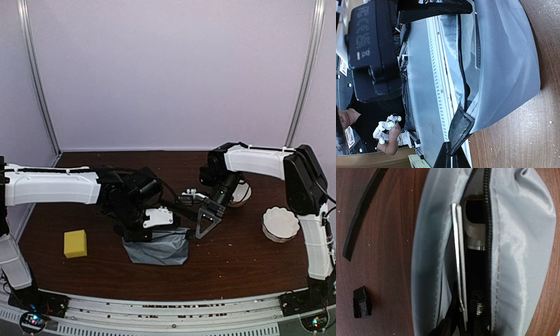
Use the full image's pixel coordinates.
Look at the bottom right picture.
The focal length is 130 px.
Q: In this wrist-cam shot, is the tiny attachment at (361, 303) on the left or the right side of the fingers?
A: Left.
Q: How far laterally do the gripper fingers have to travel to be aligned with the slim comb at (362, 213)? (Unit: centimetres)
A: 15.4 cm to the left.
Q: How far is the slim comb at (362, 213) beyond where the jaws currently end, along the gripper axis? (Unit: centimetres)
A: About 11.0 cm.
